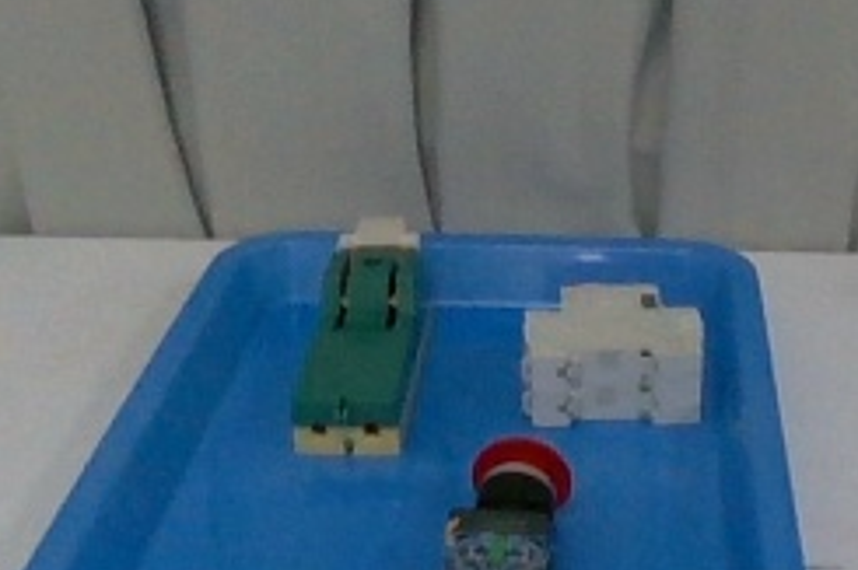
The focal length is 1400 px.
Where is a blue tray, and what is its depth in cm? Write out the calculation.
Pixel: (229, 554)
Edge pixels: (90, 468), (790, 489)
Apparent size = √((790 - 90)² + (489 - 468)²) = 700 px
True size ≈ 25.8 cm
Depth = focal length × true size / apparent size = 1400 × 25.8 / 700 = 51.6 cm
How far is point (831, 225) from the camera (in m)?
0.736
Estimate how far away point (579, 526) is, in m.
0.540
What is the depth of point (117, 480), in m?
0.511
